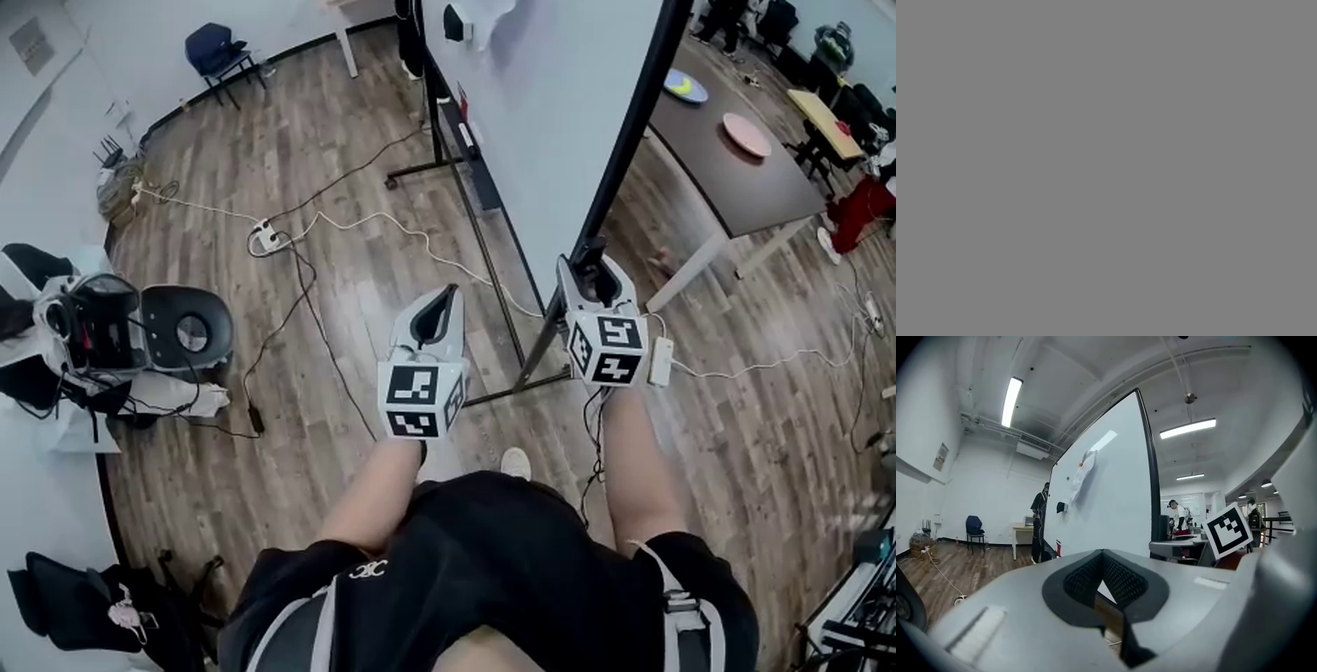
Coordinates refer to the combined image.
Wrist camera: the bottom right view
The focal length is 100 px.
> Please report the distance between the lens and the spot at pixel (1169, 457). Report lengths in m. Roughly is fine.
3.70 m.
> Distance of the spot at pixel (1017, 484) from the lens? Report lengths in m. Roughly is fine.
2.47 m.
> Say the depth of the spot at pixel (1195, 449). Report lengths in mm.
2853 mm.
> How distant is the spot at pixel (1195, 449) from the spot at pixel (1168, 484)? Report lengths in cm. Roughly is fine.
255 cm.
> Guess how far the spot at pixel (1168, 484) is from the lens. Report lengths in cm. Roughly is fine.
524 cm.
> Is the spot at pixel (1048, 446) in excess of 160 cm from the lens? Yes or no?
Yes.
